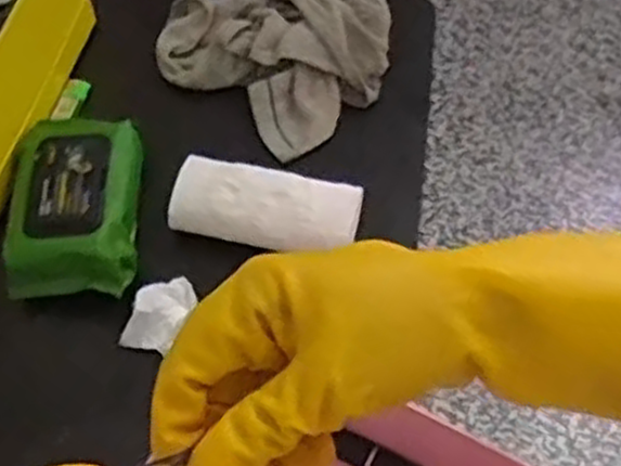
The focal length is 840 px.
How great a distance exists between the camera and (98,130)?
27.48 inches

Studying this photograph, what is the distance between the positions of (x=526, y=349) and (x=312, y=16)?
1.737 feet

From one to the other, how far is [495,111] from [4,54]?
121.6cm

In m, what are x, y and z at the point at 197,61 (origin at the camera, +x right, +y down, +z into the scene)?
(-0.103, -0.157, 0.766)

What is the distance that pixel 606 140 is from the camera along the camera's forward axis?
5.481 ft

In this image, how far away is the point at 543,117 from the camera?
1697 millimetres

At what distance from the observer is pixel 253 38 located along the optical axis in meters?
0.769

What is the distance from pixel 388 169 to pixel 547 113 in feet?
3.392

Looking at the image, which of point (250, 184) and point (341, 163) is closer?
point (250, 184)

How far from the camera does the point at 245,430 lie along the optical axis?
0.951ft

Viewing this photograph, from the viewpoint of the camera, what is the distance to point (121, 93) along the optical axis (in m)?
0.783

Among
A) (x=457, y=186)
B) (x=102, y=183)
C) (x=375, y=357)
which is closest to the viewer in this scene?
(x=375, y=357)

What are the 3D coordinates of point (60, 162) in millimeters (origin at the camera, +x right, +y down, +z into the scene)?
(-198, -56, 661)

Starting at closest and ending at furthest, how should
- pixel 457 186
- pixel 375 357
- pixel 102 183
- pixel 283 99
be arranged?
1. pixel 375 357
2. pixel 102 183
3. pixel 283 99
4. pixel 457 186

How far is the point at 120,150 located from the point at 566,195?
3.655 ft

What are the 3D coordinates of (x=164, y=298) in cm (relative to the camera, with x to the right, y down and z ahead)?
(-11.3, 5.0, 64.6)

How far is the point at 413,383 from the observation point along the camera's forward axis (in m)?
0.294

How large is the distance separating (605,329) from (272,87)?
502mm

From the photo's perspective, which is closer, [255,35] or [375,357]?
[375,357]

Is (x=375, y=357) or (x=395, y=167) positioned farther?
(x=395, y=167)

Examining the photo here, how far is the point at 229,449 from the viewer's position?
290 millimetres

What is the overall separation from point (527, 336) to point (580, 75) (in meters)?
1.581

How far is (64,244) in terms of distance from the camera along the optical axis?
63.1cm
